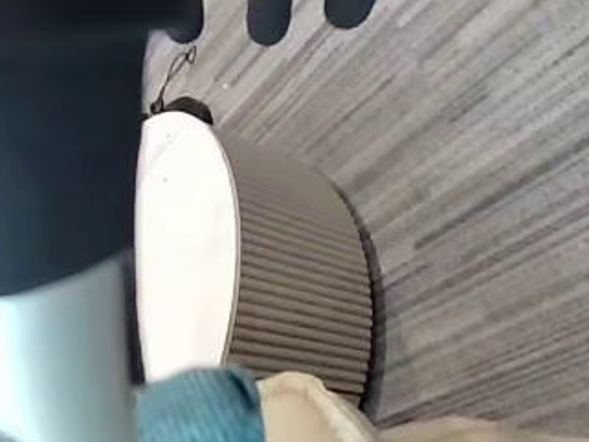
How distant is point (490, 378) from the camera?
0.707m

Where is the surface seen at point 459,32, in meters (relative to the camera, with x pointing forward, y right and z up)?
(0.835, 0.234, 0.275)

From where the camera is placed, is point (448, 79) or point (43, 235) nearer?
point (43, 235)

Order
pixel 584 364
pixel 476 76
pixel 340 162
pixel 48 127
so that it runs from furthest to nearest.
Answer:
1. pixel 340 162
2. pixel 476 76
3. pixel 584 364
4. pixel 48 127

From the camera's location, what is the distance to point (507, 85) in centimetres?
76.5

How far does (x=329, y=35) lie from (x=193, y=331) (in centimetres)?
64.3

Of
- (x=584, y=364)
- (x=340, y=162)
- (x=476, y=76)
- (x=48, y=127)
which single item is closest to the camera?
(x=48, y=127)

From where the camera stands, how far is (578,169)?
68.5 cm

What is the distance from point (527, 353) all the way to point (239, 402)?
617 millimetres

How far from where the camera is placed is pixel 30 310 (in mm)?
58

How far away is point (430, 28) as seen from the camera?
0.876 metres

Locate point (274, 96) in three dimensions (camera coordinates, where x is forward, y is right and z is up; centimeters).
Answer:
(113.0, -4.0, 25.8)

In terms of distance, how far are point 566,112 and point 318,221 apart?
32.3 centimetres

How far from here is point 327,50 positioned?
103.9cm

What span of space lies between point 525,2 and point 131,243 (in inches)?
32.42

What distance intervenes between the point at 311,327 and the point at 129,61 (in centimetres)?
69.1

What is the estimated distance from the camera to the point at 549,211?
69.8 cm

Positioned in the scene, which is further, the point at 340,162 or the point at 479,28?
the point at 340,162

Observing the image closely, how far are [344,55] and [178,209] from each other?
1.486 feet

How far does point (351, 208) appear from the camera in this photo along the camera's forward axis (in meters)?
0.917

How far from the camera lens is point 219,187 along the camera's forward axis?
694mm

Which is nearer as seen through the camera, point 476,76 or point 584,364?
point 584,364

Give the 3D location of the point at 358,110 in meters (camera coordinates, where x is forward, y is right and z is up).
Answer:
(0.950, 0.105, 0.187)
